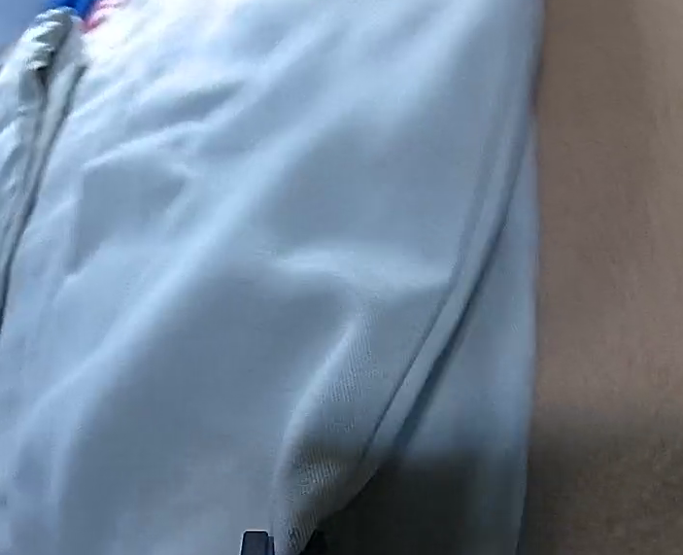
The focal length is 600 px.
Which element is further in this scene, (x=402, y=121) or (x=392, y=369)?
(x=402, y=121)

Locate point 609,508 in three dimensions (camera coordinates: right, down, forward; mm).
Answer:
(55, 43, 104)

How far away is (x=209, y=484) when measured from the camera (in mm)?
146

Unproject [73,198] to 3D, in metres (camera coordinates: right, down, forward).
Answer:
(-0.133, -0.044, 0.279)

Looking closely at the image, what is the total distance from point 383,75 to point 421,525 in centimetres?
13.3

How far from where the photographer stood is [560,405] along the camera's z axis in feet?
0.395

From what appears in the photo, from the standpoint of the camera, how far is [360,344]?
135mm

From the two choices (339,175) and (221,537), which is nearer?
(221,537)

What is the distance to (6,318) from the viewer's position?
11.01 inches

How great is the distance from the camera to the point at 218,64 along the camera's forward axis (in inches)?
9.96

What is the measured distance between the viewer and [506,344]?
0.432 ft

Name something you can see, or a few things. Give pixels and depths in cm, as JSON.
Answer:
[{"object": "jacket", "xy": [256, 216], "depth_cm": 17.6}]

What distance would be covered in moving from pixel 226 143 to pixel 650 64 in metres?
0.146

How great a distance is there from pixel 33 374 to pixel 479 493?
20.3 centimetres

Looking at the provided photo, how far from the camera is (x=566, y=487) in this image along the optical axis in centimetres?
11.1

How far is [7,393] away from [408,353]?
21.1cm

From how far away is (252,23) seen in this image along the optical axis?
0.251 metres

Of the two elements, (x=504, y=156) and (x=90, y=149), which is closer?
(x=504, y=156)
